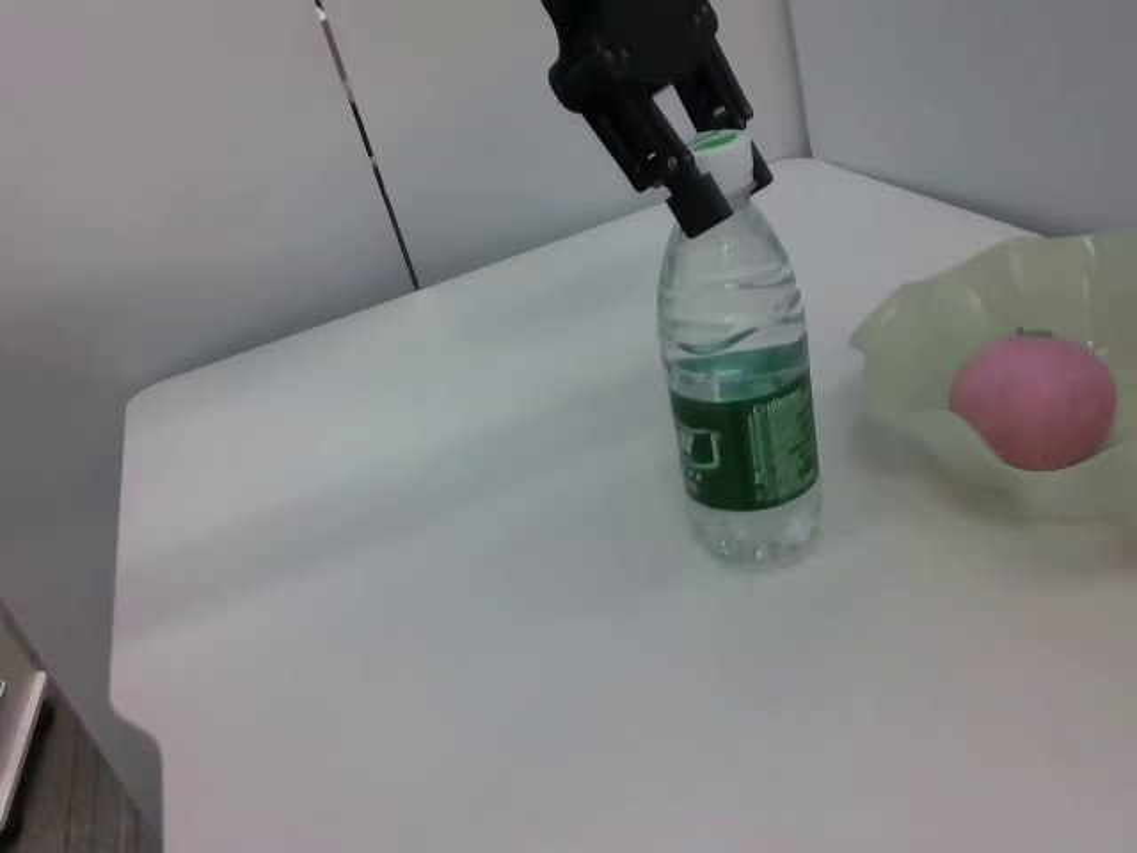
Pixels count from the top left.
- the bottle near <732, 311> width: 2 inches
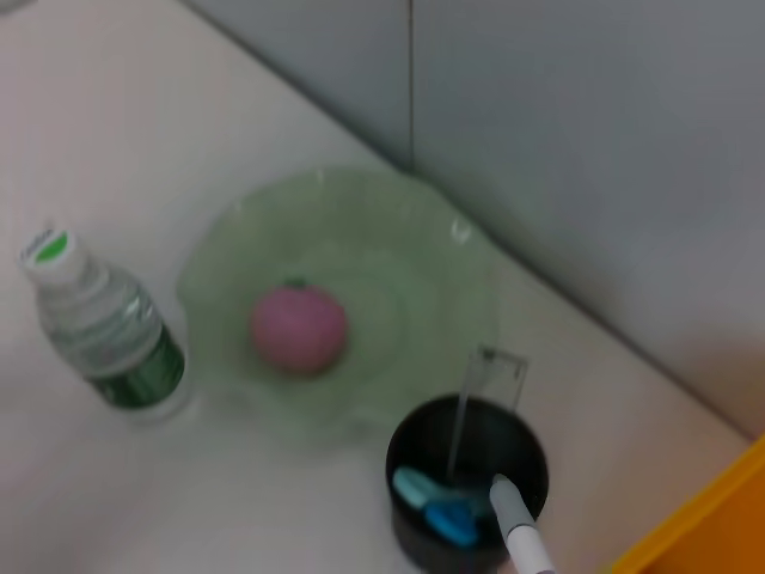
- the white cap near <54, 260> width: 1 inch
